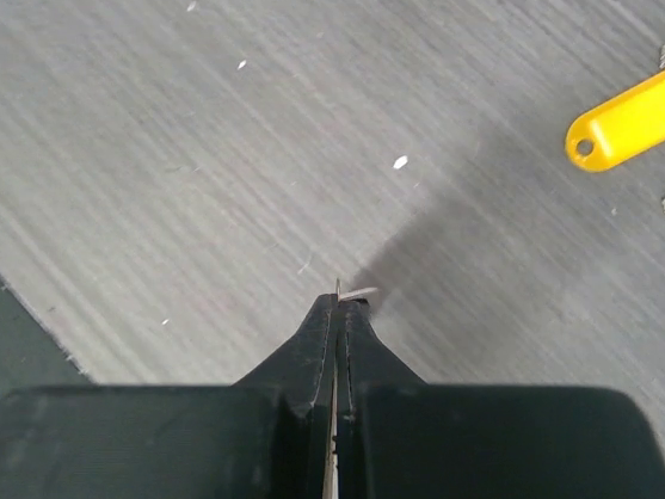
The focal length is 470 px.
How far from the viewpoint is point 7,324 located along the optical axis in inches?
10.00

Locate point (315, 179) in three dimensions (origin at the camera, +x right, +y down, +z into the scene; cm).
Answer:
(-0.7, -2.9, 19.8)

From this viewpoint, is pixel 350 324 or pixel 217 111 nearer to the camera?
pixel 350 324

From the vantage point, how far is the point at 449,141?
0.595 feet

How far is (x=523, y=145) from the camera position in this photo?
6.86 inches

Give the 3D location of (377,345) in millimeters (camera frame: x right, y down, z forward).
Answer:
(10, 21, 100)

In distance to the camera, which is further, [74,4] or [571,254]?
[74,4]

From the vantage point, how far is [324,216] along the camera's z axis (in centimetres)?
19.9

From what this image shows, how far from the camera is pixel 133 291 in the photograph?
9.06 inches

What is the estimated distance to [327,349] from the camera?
0.099 m

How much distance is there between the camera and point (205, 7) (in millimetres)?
201

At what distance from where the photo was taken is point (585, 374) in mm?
178

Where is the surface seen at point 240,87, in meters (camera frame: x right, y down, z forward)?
(-0.039, -0.069, 0.202)

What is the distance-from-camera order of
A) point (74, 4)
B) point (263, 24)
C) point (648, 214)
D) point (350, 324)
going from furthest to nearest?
1. point (74, 4)
2. point (263, 24)
3. point (648, 214)
4. point (350, 324)

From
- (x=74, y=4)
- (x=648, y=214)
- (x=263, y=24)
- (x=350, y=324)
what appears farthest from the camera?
(x=74, y=4)

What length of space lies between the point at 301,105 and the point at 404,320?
0.099 meters

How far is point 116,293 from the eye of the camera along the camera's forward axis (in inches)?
9.16

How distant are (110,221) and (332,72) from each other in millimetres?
128

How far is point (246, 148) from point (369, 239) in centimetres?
6.7

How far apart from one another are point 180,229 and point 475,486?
0.206 m

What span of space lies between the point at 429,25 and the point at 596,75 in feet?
0.209

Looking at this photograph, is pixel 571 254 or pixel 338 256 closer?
pixel 571 254

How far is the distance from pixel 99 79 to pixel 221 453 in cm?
23.3
